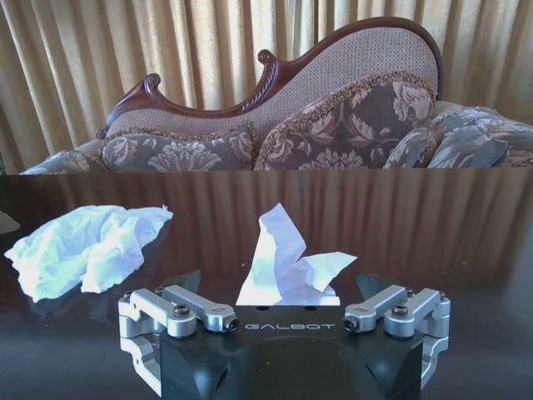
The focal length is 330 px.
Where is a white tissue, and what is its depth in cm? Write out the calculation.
Pixel: (89, 246)
Edges: (20, 284), (167, 210)
Span in pixels = sqrt((167 - 20)^2 + (284 - 210)^2) = 165 px
True span ≈ 14.5 cm
Depth = focal length * true span / span in pixels = 330 * 14.5 / 165 = 29.0 cm
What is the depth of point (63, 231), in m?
0.274
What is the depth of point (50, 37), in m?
2.017
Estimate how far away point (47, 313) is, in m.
0.229
